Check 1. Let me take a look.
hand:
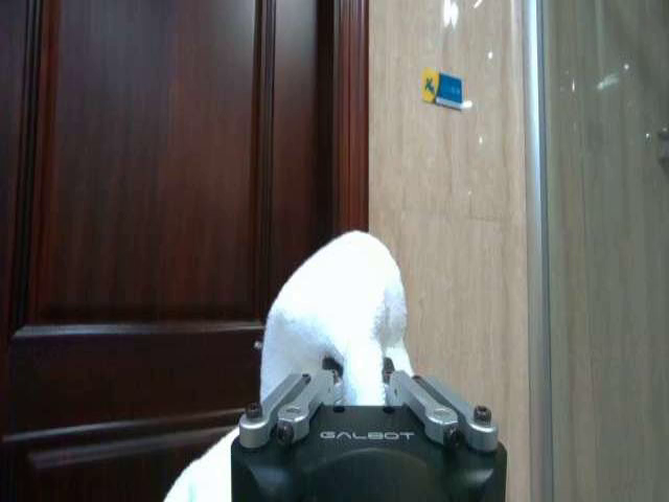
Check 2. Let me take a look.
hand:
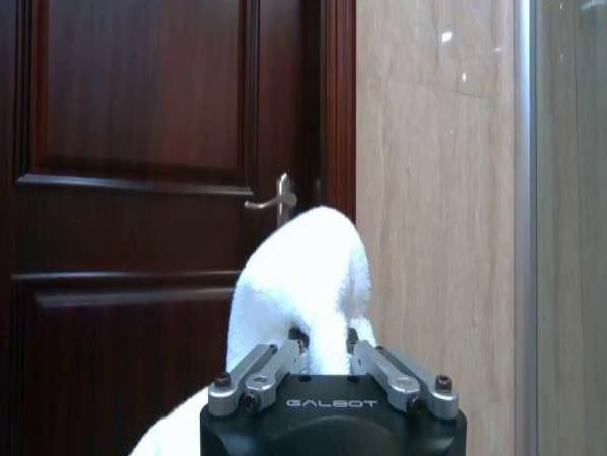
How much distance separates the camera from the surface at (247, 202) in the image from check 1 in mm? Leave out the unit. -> 765
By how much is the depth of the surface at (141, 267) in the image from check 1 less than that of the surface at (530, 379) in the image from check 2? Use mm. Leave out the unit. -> 153
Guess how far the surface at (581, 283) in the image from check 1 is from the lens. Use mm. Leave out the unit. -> 836
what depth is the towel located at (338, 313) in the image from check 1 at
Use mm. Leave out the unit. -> 208
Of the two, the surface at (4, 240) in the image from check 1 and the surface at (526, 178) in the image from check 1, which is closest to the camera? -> surface at (4, 240) in the image from check 1
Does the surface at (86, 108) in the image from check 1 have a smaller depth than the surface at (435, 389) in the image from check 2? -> no
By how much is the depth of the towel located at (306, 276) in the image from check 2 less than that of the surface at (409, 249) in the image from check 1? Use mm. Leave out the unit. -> 585
